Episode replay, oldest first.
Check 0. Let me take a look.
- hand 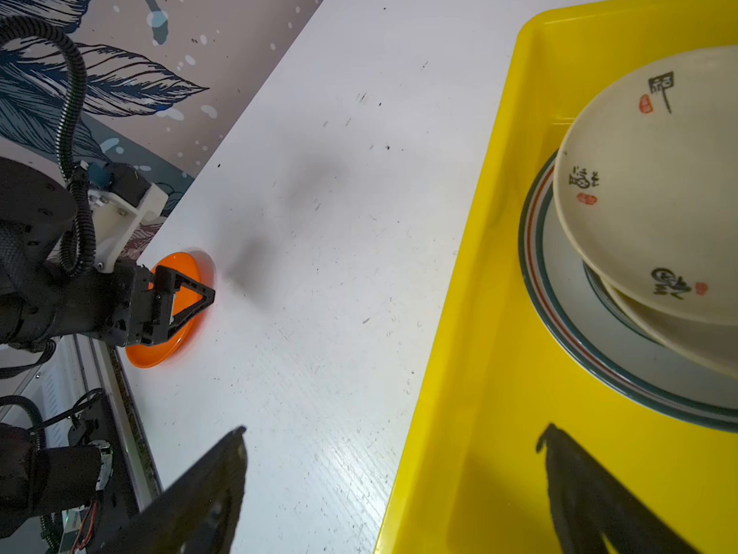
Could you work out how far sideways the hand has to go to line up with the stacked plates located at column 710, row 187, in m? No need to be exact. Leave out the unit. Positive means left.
-0.18
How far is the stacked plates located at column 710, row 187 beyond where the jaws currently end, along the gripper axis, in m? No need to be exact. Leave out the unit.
0.12
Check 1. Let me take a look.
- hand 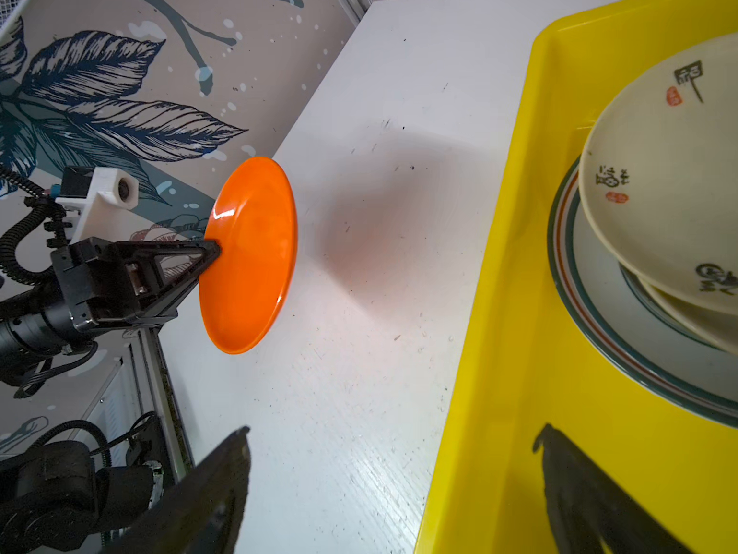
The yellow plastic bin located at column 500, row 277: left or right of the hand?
right
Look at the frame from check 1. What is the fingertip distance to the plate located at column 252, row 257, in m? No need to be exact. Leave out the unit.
0.22
